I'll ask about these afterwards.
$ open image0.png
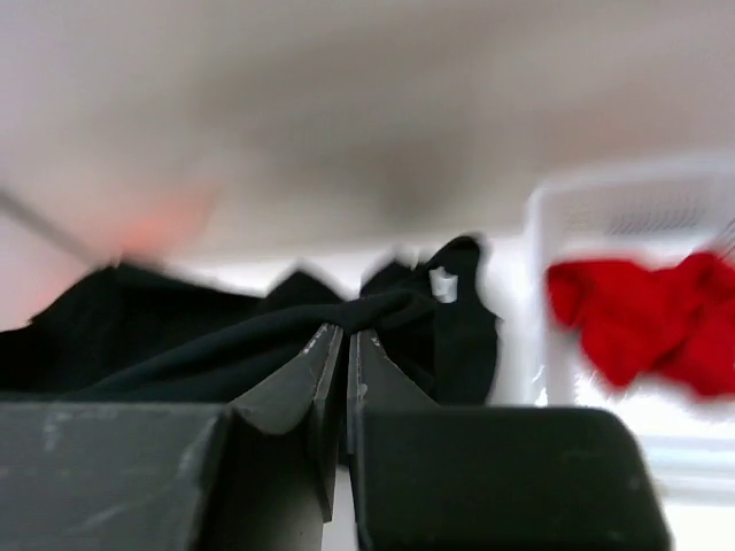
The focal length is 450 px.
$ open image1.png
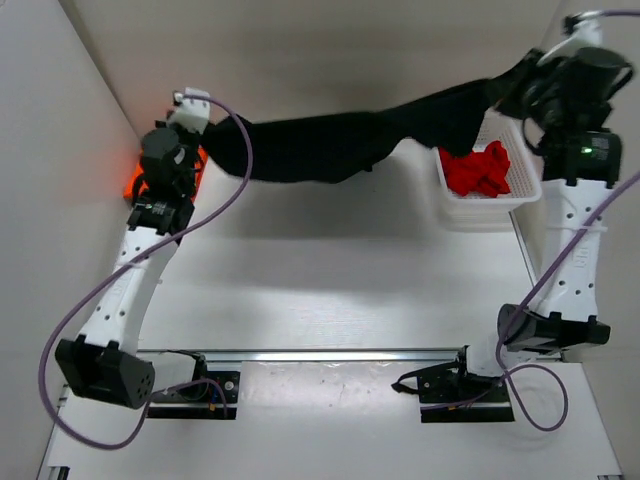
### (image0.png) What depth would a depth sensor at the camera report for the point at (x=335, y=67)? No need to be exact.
45cm

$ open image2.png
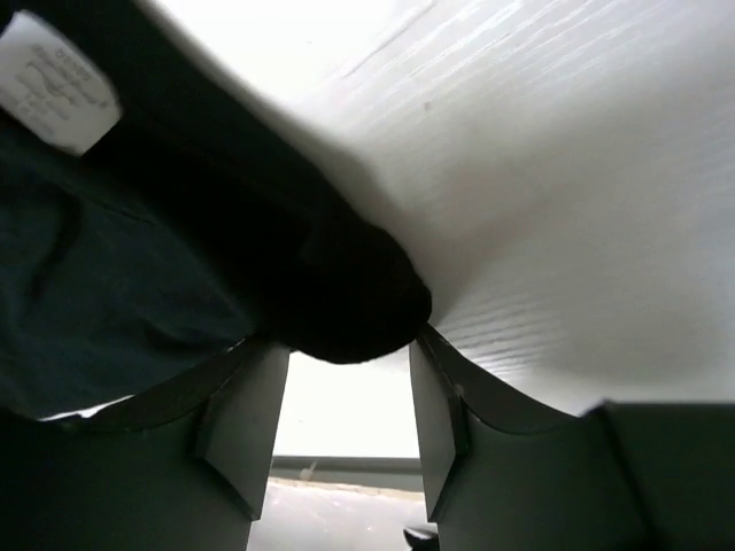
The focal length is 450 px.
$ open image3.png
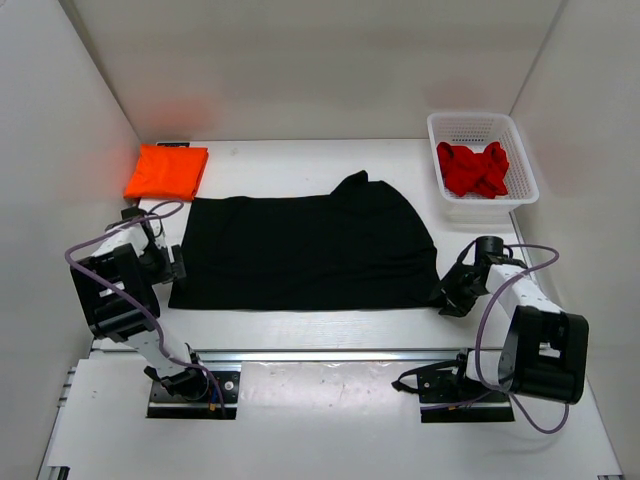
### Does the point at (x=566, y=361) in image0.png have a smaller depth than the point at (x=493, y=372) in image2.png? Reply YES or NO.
NO

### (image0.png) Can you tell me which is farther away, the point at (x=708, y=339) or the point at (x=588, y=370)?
the point at (x=588, y=370)

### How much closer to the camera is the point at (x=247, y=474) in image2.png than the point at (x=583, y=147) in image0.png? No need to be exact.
42cm

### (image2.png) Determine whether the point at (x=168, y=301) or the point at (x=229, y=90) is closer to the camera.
the point at (x=229, y=90)

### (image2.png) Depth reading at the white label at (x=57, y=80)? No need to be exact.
11cm

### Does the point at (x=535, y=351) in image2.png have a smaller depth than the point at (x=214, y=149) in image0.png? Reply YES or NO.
YES

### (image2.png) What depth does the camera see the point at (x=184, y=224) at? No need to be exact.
13cm

